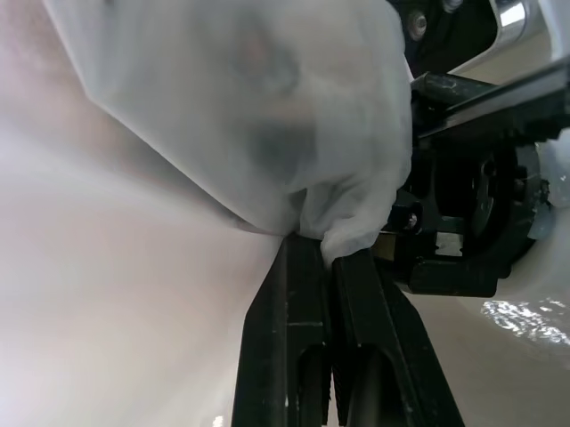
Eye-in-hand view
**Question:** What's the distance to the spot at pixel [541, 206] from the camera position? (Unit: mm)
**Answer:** 92

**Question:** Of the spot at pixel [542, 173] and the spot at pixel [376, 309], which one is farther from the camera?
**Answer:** spot at pixel [542, 173]

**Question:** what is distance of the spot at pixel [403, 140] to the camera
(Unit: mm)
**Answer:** 74

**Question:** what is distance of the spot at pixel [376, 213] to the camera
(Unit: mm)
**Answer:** 74

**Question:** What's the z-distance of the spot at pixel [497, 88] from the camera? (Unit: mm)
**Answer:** 76

